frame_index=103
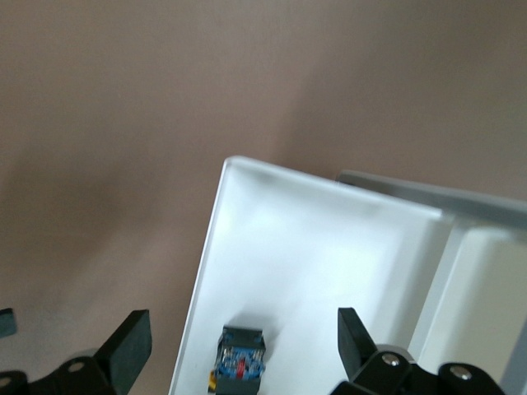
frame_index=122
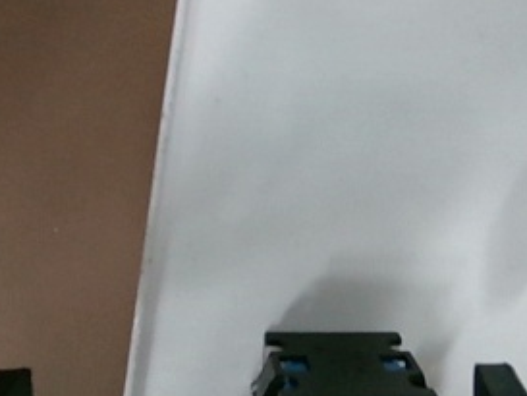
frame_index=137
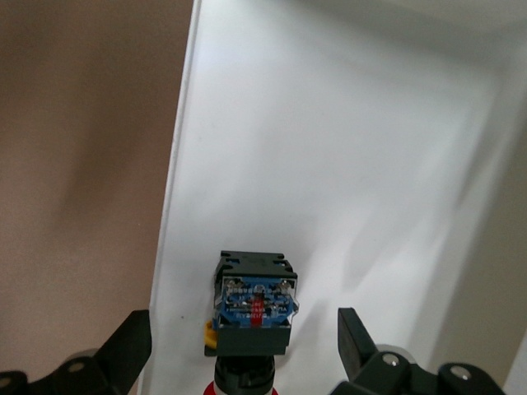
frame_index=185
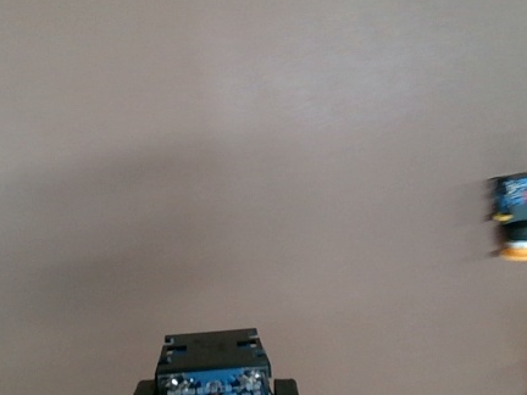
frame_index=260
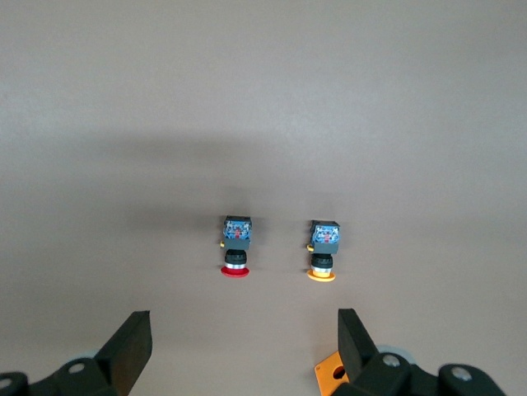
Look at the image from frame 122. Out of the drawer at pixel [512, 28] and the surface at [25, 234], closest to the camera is the drawer at pixel [512, 28].
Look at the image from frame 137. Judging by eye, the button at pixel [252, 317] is 13.8 centimetres from the camera.
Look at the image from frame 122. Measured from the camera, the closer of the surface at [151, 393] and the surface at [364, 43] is the surface at [364, 43].
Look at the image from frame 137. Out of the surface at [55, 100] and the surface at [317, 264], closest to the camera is the surface at [317, 264].
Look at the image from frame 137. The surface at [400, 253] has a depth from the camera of 17.8 centimetres.
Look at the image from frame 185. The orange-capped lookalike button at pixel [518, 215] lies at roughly 42.3 centimetres from the camera.
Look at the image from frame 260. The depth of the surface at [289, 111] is 40.4 centimetres.
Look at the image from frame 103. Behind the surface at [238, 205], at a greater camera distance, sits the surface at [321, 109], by 14.3 centimetres.
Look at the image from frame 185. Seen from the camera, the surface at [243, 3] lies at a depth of 41.2 centimetres.
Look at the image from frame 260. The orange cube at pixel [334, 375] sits 44.6 centimetres from the camera.
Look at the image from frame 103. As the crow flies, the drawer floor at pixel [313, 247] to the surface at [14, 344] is 40.8 centimetres.
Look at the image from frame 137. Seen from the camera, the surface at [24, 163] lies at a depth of 27.1 centimetres.
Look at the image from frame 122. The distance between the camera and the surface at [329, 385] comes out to 15.7 centimetres.
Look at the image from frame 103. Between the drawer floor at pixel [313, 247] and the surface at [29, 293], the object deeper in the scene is the surface at [29, 293].
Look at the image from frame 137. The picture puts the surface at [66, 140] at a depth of 27.2 centimetres.
